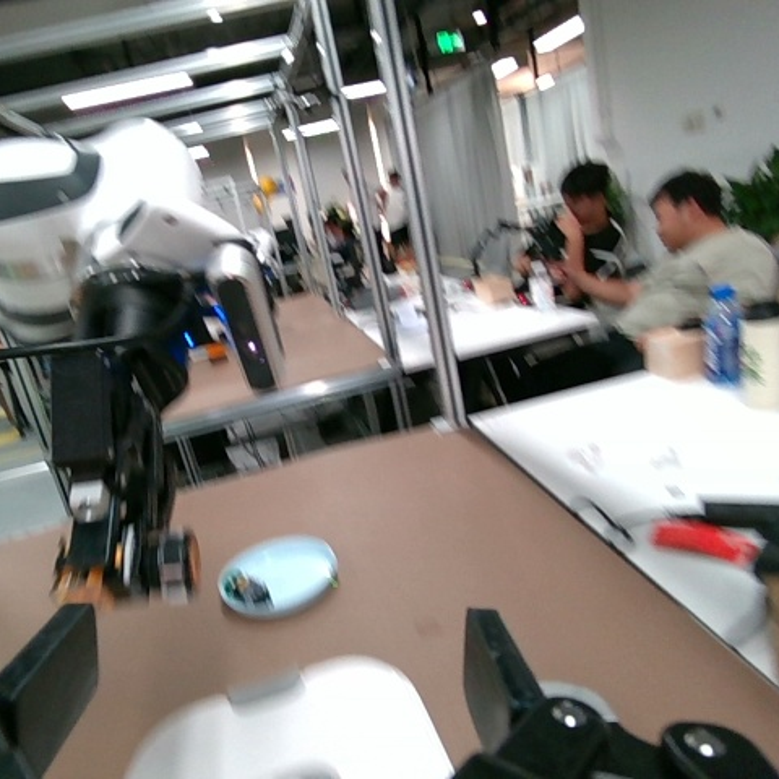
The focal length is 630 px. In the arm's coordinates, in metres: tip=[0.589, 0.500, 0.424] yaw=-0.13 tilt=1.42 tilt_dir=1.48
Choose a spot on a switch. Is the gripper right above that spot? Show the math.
Switch: pixel (130, 562)
Where the gripper would land: below the image
Offset right in the image ≈ -0.124 m
Offset up in the image ≈ 0.193 m
Image right, in the arm's axes = (cos(yaw), sin(yaw)) = (cos(-0.13), sin(-0.13)) = (0.992, -0.130)
Image up, in the arm's axes = (-sin(yaw), cos(yaw)) = (0.130, 0.992)
Move = offset right · image right + offset up · image up = -0.124 · (0.992, -0.130) + 0.193 · (0.130, 0.992) = (-0.098, 0.208) m
New position = tip + move = (0.589, 0.500) + (-0.098, 0.208) = (0.491, 0.708) m
Distance to move = √((-0.098)² + 0.208²) = 0.230 m
Lined up (within 0.02 m)? 0.230 ≥ 0.02, so no
